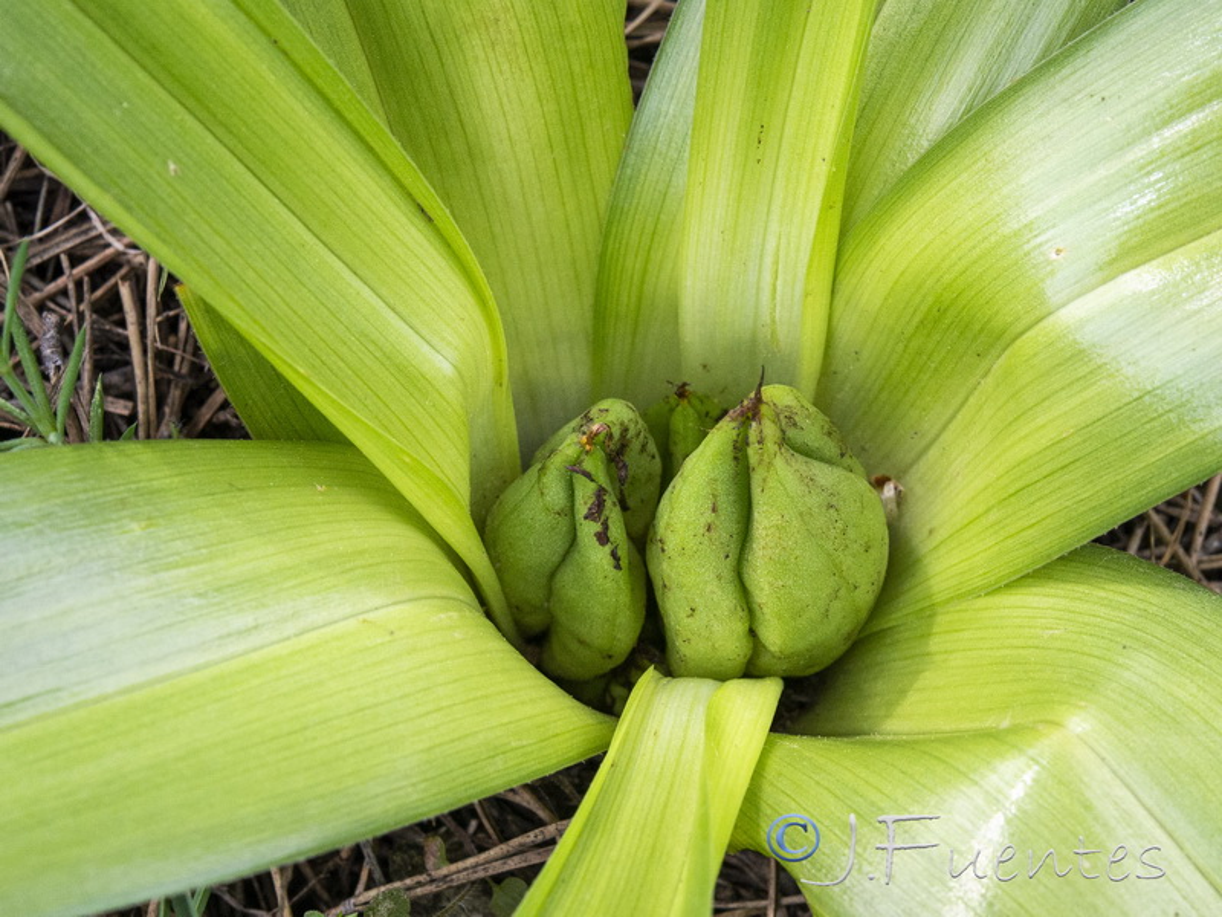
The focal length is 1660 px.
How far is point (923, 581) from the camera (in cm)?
23.8
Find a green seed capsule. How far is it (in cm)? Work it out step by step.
Location: (766, 544)
Opposite edges: (738, 676), (799, 395)
Size in pixels = √((799 - 738)² + (676 - 395)²) = 288 px
Physical size ≈ 3.9 cm
Depth = focal length · physical size / size in pixels = 1660 · 3.9 / 288 = 22.5 cm
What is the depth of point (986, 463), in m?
0.231
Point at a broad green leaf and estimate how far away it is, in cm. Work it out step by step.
Location: (254, 381)
Opposite edges: (174, 291), (327, 442)
Size in pixels = √((327 - 174)² + (442 - 291)²) = 215 px
Physical size ≈ 3.1 cm
Depth = focal length · physical size / size in pixels = 1660 · 3.1 / 215 = 23.9 cm
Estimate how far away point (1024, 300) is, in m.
0.224
